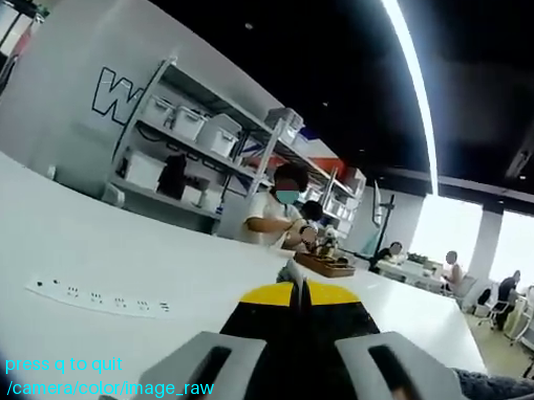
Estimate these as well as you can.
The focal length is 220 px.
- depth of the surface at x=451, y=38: 42.7 inches
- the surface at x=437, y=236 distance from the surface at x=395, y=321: 210.2 inches
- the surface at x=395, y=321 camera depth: 22.6 inches
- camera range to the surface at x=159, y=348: 8.7 inches
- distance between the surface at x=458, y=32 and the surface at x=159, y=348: 103.0 inches
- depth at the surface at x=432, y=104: 84.4 inches
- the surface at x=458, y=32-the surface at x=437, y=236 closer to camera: the surface at x=458, y=32
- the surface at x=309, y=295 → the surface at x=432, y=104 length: 128.6 inches
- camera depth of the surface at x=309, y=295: 3.5 inches
